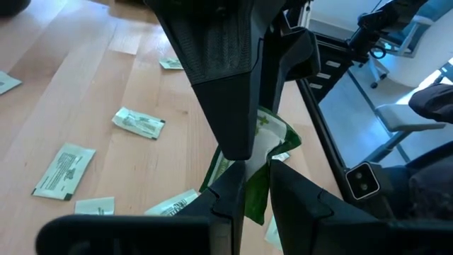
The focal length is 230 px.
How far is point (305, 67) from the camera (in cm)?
18.1
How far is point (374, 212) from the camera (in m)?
0.310
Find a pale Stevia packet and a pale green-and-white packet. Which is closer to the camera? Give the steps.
Pale Stevia packet: pixel (277, 139), depth ≈ 11.2 cm
Pale green-and-white packet: pixel (55, 187), depth ≈ 22.9 cm
Compare the depths: 11.2 < 22.9
Answer: pale Stevia packet
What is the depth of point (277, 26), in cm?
13.4
